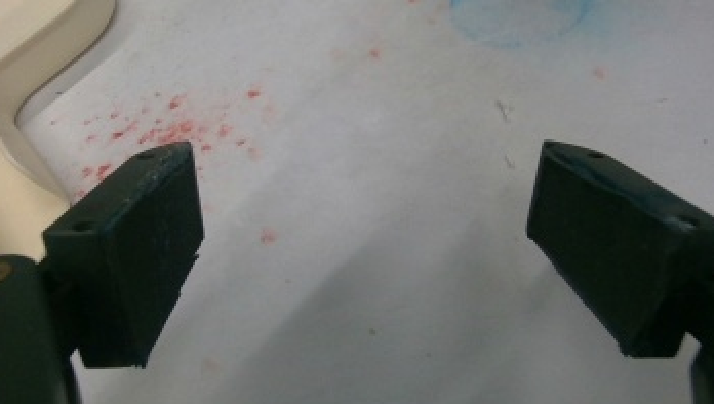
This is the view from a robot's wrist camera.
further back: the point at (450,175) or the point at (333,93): The point at (333,93)
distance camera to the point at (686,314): 53 millimetres
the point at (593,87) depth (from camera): 133 millimetres
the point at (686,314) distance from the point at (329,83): 125 millimetres
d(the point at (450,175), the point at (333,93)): 51 millimetres
